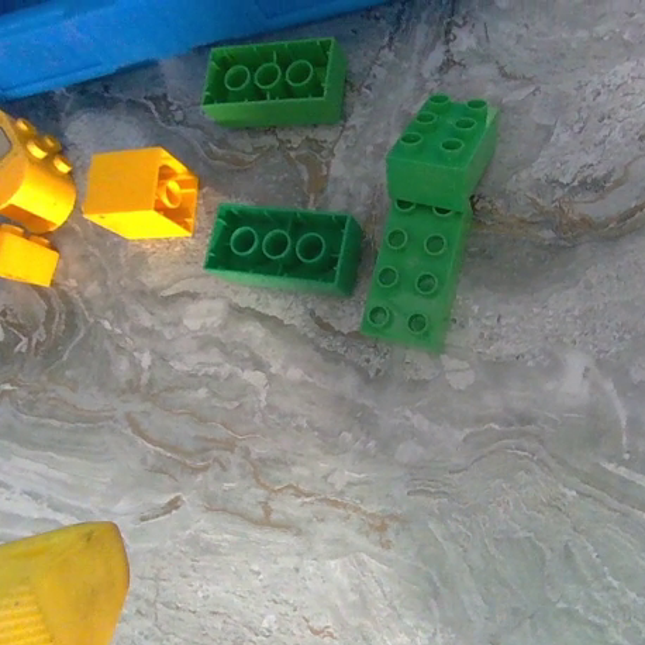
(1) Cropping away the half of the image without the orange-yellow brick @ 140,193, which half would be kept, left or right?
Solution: left
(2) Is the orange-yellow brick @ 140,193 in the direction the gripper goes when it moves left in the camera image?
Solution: yes
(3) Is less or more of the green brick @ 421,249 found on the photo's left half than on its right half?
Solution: less
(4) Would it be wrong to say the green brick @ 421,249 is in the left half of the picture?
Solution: yes
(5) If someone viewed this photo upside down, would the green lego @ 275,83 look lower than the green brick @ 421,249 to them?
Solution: yes
